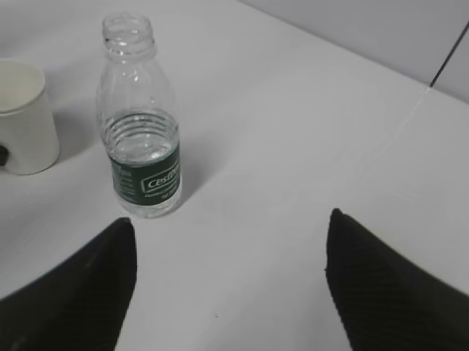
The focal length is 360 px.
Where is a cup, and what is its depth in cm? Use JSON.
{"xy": [30, 149], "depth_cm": 32.0}
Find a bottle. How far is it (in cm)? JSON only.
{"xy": [135, 102], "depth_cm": 24.0}
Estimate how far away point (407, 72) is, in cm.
51.8
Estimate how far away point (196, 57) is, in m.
0.500
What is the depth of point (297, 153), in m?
0.394
